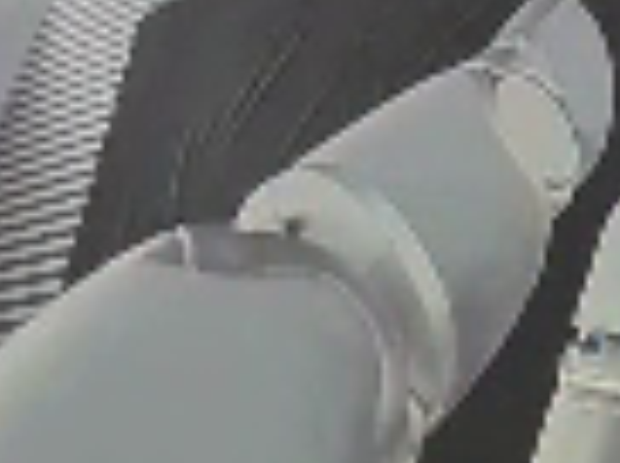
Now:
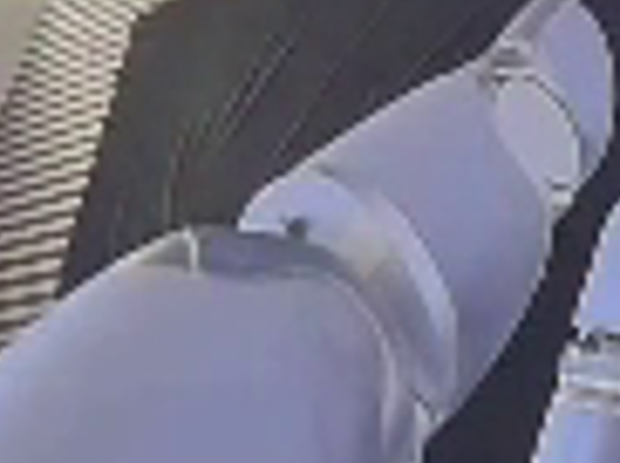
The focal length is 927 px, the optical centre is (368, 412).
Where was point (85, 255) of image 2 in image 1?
[88, 254]
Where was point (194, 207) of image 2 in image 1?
[195, 206]
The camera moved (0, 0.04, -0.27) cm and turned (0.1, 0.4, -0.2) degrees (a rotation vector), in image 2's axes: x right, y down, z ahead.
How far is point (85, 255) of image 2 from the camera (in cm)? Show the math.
Same point in image 1: (88, 254)
Lens distortion: too large to triangulate
Depth by eye ≈ 117.6 cm
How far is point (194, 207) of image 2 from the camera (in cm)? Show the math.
Same point in image 1: (195, 206)
Lens distortion: too large to triangulate
Depth by eye ≈ 110.8 cm
